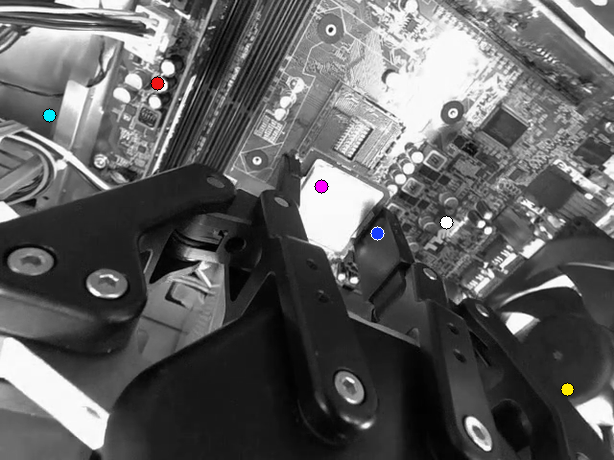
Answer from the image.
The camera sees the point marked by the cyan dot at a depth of 207 millimetres.
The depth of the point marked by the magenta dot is 149 millimetres.
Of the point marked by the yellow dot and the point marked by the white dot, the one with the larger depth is the point marked by the white dot.
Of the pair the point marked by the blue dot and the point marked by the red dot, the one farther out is the point marked by the red dot.
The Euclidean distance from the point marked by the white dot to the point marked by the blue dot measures 98 millimetres.
